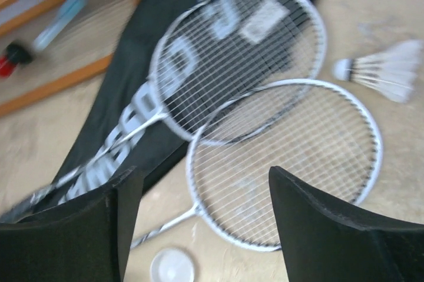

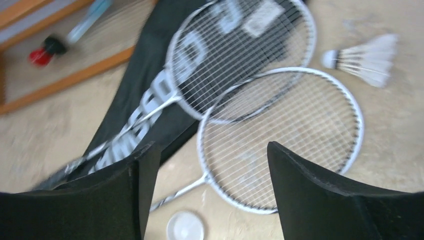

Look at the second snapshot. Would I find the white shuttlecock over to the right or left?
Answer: right
